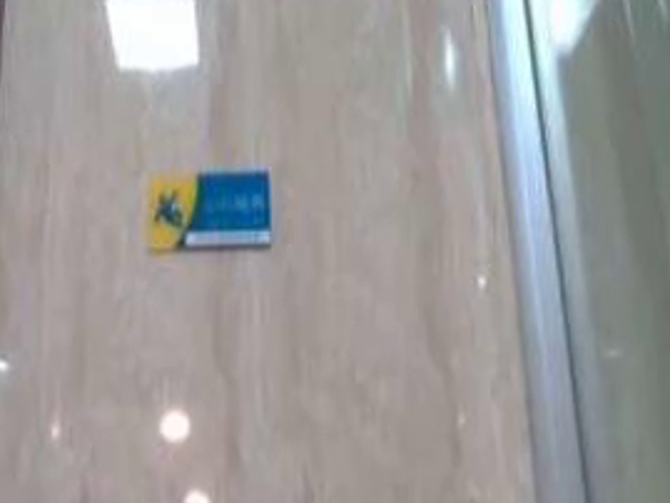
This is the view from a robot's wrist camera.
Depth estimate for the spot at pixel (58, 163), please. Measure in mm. I'd estimate 797 millimeters.
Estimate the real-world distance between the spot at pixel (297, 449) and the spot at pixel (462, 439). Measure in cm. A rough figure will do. 15 centimeters
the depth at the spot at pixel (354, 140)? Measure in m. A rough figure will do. About 0.84 meters from the camera.
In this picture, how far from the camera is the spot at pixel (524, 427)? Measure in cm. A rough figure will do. I'd estimate 76 centimeters.
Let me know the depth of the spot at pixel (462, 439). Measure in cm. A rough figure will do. It's 75 centimeters away.
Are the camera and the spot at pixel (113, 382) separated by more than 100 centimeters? no
